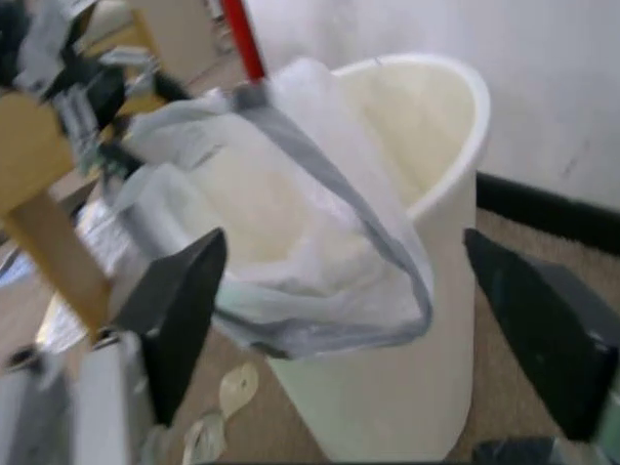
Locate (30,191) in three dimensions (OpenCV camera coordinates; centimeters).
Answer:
(-48.0, -5.3, 56.3)

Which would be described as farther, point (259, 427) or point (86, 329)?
point (86, 329)

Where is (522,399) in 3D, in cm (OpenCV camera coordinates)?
(23.4, 13.9, 36.2)

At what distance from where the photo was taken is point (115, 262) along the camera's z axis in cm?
88.9

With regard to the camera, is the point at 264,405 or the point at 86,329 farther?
the point at 86,329

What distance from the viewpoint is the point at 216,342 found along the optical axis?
1.927ft

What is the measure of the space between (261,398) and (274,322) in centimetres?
33.6

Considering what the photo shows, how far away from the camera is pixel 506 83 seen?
448 mm

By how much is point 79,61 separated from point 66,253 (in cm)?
45.7

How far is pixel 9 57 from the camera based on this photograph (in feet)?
1.033

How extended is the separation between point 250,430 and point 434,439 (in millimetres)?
253

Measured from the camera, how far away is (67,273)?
0.653 m

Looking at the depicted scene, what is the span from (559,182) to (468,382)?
267mm

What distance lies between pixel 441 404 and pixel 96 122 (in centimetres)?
38.6

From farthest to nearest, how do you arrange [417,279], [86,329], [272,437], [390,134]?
[86,329] → [272,437] → [390,134] → [417,279]

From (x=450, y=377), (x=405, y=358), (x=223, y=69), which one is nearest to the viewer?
(x=405, y=358)

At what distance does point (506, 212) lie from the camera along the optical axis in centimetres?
52.2

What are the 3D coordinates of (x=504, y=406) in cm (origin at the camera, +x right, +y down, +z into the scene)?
(21.6, 14.5, 36.5)

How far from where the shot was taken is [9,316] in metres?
0.927

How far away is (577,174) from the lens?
0.424 metres

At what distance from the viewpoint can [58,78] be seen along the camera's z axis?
323mm

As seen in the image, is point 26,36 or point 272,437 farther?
point 272,437

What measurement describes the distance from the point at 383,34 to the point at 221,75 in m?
1.643
